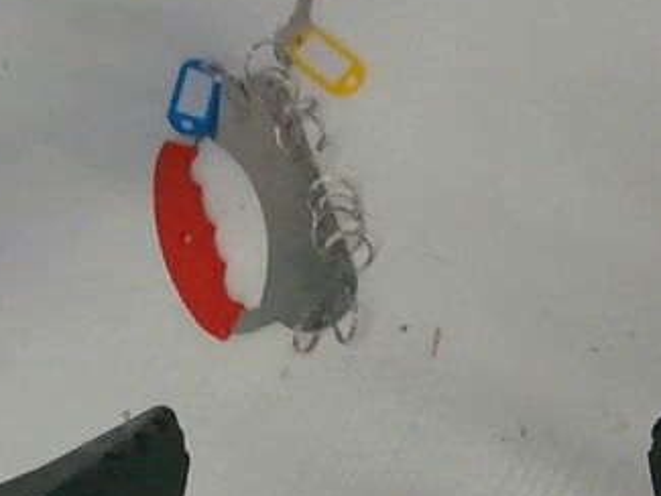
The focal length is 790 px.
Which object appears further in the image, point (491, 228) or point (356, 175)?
point (356, 175)

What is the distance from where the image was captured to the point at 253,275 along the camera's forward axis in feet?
1.306

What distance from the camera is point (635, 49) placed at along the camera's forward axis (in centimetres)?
37.2

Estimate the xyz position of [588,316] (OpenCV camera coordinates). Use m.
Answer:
(0.112, 0.029, 0.334)

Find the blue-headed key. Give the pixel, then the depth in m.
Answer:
(194, 96), 0.441 m

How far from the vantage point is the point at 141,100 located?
1.520ft

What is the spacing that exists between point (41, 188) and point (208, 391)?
0.164m

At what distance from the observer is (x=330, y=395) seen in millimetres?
361

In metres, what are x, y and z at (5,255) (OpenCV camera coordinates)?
(-0.176, 0.005, 0.456)

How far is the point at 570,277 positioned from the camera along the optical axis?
1.123 feet

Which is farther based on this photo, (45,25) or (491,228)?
(45,25)

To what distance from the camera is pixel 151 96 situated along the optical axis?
18.16 inches

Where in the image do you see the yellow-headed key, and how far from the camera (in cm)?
(326, 59), 43.1 cm

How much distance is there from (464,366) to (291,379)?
0.269ft

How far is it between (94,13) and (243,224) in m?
0.180

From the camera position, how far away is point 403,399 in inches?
13.71

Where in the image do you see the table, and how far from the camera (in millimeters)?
(436, 334), 354 millimeters

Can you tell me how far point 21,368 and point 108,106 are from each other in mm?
152

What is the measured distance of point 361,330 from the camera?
14.49 inches

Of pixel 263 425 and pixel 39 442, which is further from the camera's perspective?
pixel 39 442

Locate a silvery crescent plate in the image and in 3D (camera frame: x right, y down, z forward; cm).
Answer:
(271, 226), at (-2.8, -1.0, 40.5)
